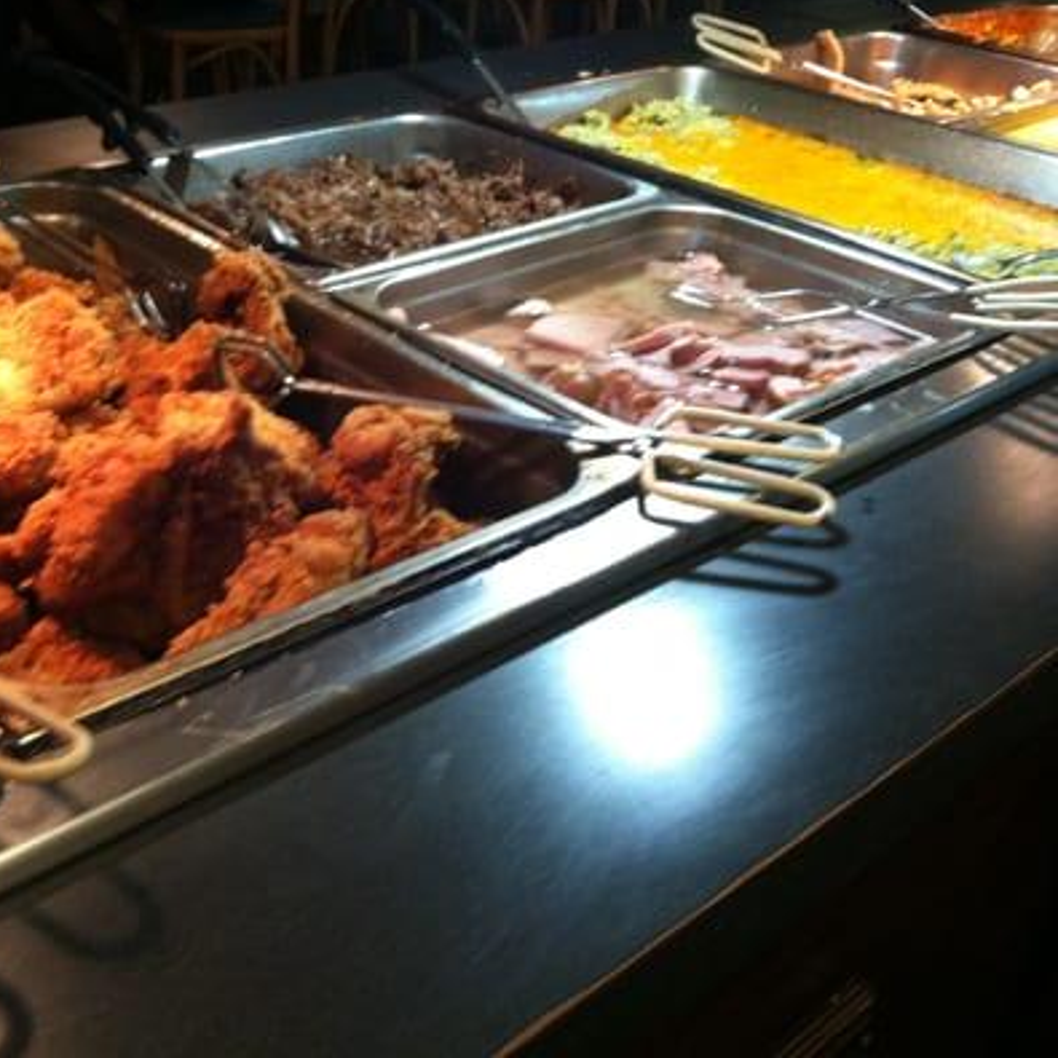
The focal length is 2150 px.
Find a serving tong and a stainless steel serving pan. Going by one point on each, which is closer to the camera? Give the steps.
Serving tong: pixel (620, 437), depth ≈ 96.3 cm
Stainless steel serving pan: pixel (630, 255), depth ≈ 128.3 cm
Comparison: 96.3 < 128.3
Closer: serving tong
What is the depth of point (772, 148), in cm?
151.1
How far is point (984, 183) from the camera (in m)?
1.414
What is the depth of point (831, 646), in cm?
87.3
